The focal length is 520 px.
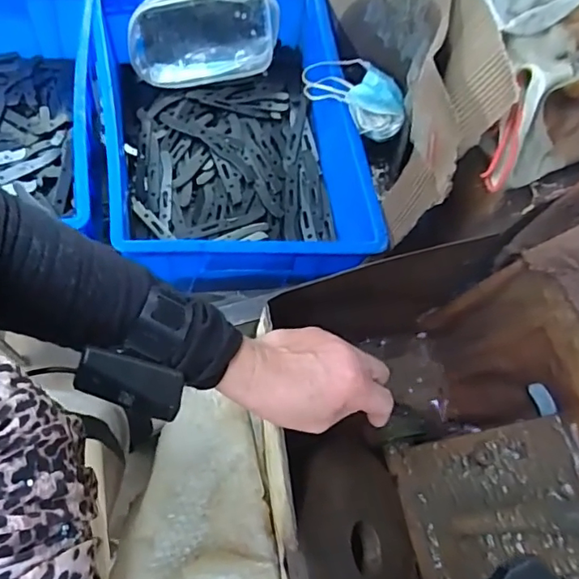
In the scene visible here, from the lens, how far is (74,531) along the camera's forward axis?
0.693 ft

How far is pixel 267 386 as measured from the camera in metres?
0.381

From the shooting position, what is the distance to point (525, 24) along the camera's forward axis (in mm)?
516

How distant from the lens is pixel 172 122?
28.71 inches

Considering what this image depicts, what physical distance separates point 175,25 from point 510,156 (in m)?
0.477

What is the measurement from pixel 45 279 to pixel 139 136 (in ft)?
1.533

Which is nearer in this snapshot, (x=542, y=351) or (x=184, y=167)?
(x=542, y=351)

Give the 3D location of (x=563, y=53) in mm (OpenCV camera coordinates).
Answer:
(221, -195, 520)

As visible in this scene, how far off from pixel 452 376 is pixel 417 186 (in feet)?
0.754

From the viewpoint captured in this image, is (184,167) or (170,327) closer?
(170,327)

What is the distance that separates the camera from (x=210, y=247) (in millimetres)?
563

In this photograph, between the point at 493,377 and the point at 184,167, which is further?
the point at 184,167

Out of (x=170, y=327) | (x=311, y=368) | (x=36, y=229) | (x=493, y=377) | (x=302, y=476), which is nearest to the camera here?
(x=36, y=229)

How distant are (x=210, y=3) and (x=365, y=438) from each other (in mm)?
579

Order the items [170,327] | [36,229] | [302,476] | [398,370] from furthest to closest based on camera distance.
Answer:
[398,370]
[302,476]
[170,327]
[36,229]

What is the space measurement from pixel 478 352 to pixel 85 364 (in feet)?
1.373

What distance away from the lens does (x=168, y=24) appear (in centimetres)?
71.6

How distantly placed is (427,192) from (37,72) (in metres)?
0.587

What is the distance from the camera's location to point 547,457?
0.465 m

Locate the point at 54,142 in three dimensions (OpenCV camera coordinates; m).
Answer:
(-0.328, -0.199, 0.690)

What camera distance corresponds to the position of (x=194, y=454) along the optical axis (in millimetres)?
537

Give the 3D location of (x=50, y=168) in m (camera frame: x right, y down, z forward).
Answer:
(-0.322, -0.158, 0.663)

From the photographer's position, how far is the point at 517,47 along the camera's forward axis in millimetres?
517
